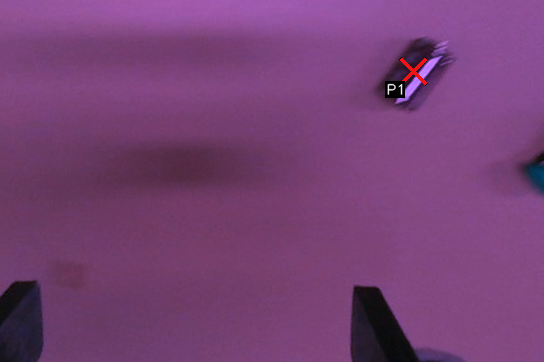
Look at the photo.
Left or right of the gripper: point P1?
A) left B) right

B

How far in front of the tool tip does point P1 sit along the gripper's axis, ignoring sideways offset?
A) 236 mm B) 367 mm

A

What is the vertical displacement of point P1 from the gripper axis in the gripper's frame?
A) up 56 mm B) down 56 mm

A

